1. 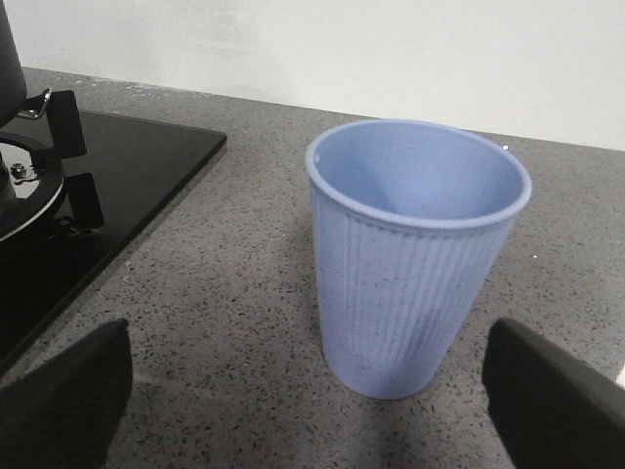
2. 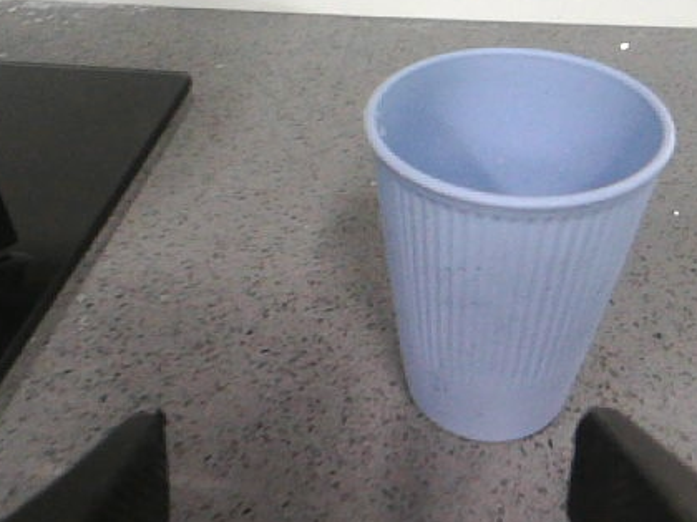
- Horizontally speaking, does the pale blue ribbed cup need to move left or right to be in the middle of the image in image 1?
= left
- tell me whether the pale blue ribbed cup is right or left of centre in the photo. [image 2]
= right
